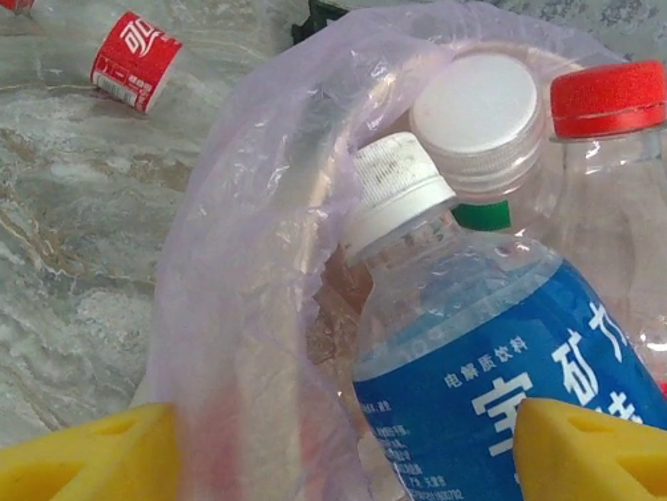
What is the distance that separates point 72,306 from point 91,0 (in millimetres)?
265

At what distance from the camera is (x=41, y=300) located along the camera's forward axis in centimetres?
34.7

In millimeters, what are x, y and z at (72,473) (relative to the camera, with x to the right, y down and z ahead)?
(-35, 30, 70)

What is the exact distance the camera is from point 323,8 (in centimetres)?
52.0

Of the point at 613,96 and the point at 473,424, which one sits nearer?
the point at 473,424

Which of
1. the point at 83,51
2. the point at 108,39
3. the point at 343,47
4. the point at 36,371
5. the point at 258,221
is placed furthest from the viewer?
the point at 83,51

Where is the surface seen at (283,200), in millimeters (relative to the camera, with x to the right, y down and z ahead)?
(-10, -10, 101)

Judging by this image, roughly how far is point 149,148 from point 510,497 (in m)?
0.387

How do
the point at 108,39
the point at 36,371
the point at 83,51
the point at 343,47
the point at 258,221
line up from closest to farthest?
the point at 258,221 → the point at 343,47 → the point at 36,371 → the point at 108,39 → the point at 83,51

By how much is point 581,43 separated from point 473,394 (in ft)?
0.505

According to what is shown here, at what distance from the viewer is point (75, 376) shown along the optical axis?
343mm

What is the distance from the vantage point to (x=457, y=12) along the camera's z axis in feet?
0.523

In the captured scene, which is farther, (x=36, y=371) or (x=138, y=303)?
(x=138, y=303)

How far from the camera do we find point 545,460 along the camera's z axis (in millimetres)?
80

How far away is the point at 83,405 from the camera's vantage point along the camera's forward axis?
33.9 cm

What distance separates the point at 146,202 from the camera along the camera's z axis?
40.5 cm

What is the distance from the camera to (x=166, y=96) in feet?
1.460

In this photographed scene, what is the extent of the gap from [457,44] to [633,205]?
6.9 centimetres

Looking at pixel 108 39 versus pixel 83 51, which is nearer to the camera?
pixel 108 39

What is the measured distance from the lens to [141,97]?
0.394 m

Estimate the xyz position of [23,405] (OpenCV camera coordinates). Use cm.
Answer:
(-19.1, 9.5, 32.3)

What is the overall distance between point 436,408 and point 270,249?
0.164ft

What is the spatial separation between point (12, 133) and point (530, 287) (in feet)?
1.270
